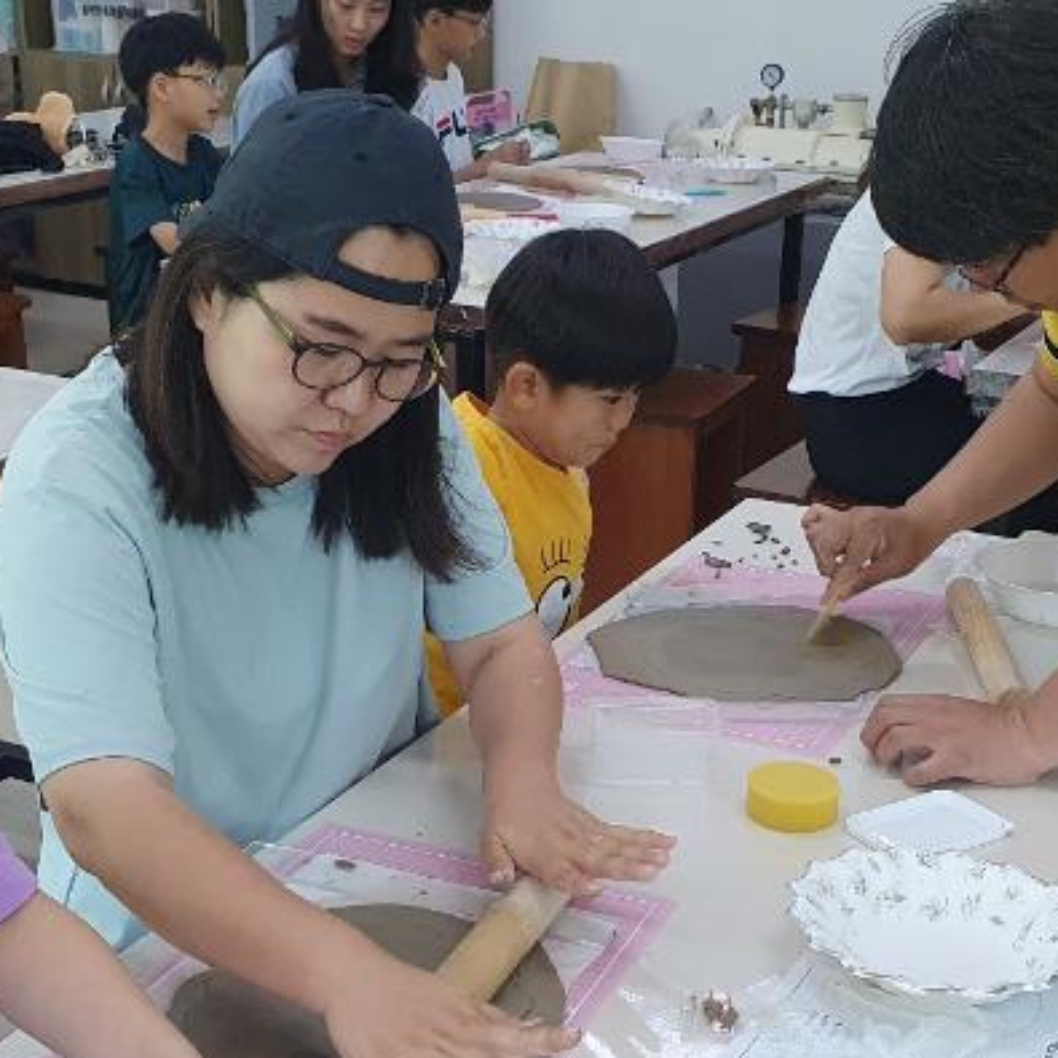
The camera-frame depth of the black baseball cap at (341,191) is 5.0 ft.
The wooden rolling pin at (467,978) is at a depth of 4.8 ft.
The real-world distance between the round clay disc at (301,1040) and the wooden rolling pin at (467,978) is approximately 0.4 ft.
